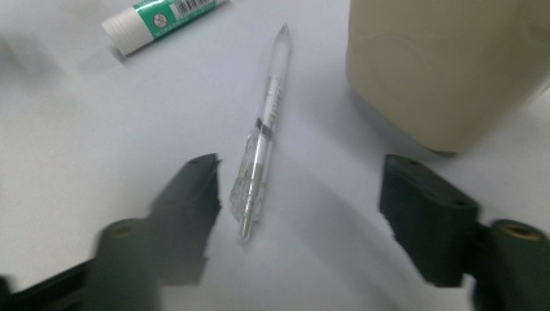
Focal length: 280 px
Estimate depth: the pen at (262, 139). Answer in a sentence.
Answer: The camera sees the pen at (262, 139) at a depth of 16.0 cm.
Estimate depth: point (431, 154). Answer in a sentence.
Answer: The camera sees point (431, 154) at a depth of 14.2 cm.
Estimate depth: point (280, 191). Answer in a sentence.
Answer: The camera sees point (280, 191) at a depth of 14.4 cm.
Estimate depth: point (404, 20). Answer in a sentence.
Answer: The camera sees point (404, 20) at a depth of 10.2 cm.
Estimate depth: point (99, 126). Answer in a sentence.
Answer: The camera sees point (99, 126) at a depth of 18.2 cm.
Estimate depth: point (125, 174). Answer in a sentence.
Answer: The camera sees point (125, 174) at a depth of 16.1 cm.
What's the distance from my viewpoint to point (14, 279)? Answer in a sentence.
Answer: The distance between the lens and point (14, 279) is 14.0 cm.
